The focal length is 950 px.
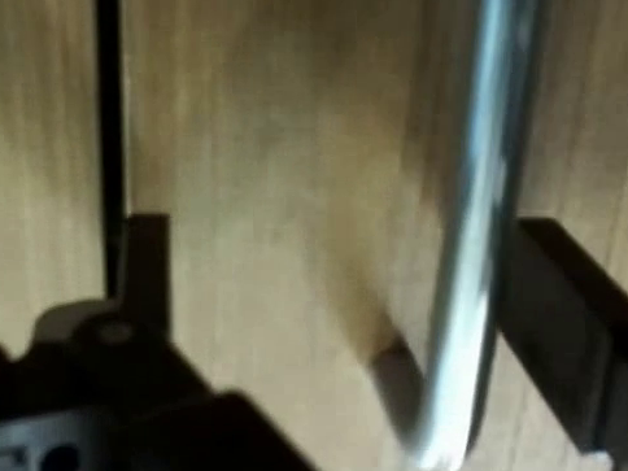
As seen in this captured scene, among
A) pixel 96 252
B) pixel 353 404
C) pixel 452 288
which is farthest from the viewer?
pixel 353 404

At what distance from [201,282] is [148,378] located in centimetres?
6.2

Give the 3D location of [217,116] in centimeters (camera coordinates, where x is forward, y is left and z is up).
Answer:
(15.8, 1.6, 2.0)

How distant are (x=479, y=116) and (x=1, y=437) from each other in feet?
0.243

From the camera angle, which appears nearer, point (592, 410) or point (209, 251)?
point (592, 410)

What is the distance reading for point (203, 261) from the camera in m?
0.170

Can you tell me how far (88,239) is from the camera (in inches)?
6.45

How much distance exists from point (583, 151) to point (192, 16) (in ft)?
0.237

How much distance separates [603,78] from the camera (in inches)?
6.60

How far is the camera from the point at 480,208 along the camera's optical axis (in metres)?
0.137

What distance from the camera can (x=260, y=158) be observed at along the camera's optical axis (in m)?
0.163

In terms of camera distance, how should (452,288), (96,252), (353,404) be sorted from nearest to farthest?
(452,288), (96,252), (353,404)

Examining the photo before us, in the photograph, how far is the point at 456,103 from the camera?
0.164m

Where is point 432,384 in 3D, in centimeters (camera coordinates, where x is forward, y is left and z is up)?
(15.2, -1.8, -2.3)

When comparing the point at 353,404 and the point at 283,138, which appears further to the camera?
the point at 353,404

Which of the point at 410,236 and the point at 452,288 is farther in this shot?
the point at 410,236

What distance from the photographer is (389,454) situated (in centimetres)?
19.7

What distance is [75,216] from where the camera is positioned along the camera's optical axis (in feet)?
0.530

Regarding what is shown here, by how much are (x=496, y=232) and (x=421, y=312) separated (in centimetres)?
4.5

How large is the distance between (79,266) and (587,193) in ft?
0.298

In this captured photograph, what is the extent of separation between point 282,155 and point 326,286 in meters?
0.027

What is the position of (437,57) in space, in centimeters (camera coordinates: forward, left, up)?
(16.0, -2.0, 3.0)

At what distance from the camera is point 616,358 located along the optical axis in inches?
5.42
